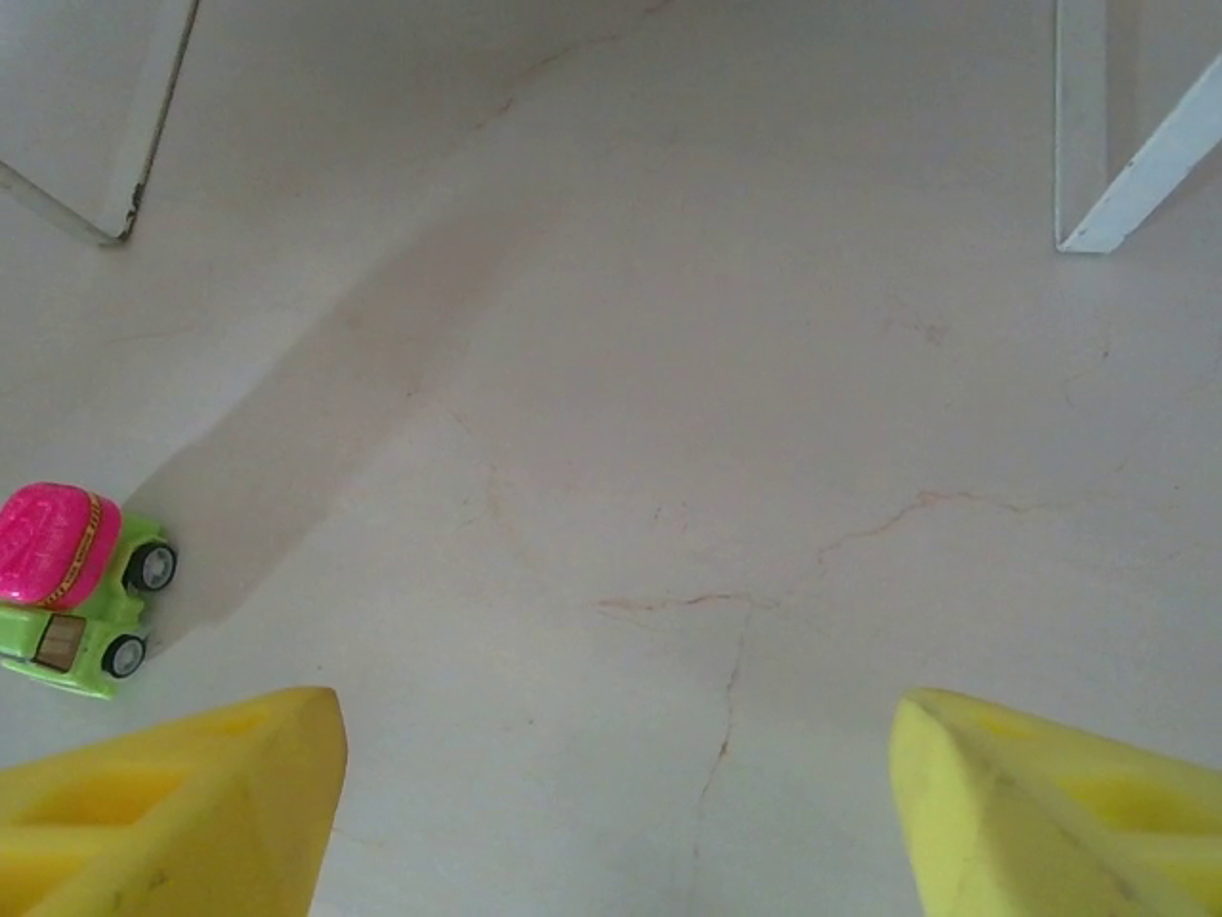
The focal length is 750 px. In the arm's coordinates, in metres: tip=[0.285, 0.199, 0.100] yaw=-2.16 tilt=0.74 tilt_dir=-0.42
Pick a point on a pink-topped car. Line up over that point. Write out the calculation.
Pink-topped car: at (79, 558)
Going straight down, the gripper lands at: (671, 694)
Error right in the image: about -0.141 m
Error up in the image: about 0.031 m
Image right, in the arm's axes = (cos(yaw), sin(yaw)) = (cos(-2.16), sin(-2.16)) = (-0.556, -0.831)
Image up, in the arm's axes = (-sin(yaw), cos(yaw)) = (0.831, -0.556)
Move = error right * image right + error up * image up = -0.141 * (-0.556, -0.831) + 0.031 * (0.831, -0.556) = (0.104, 0.100) m
Goal = tip + move = (0.285, 0.199) + (0.104, 0.100) = (0.389, 0.299) m
Distance to move = sqrt(0.104^2 + 0.100^2) = 0.144 m
Already lined up (within 0.02 m)? 0.144 >= 0.02, so no
